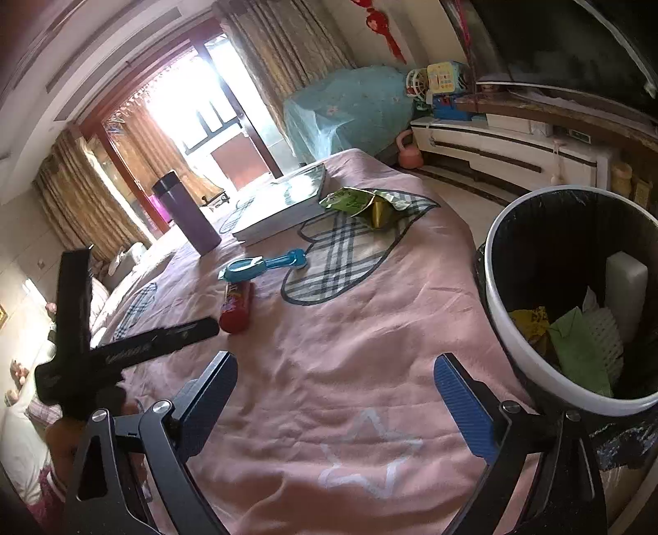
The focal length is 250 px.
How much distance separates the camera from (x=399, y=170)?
1521 millimetres

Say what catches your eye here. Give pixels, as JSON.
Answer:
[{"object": "green wrapper", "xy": [361, 204]}]

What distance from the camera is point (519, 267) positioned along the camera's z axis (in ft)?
0.572

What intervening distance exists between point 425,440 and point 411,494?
0.032 meters

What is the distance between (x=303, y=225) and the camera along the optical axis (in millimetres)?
361

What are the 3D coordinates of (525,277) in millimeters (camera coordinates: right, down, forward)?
(172, -4, 181)

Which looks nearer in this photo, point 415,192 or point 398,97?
point 415,192

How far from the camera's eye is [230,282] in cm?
27.0

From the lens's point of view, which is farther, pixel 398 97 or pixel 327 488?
pixel 398 97

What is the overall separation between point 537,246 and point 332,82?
6.464 ft

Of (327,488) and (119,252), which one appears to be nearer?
(327,488)

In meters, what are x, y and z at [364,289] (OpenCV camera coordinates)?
(0.026, 0.006, 0.215)

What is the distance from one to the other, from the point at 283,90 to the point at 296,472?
2.533 meters

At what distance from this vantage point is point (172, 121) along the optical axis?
8.266 ft

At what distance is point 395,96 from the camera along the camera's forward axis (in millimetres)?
1233

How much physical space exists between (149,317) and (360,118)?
4.885 ft

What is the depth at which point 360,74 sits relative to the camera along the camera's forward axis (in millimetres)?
1340

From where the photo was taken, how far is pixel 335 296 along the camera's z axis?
0.744 ft
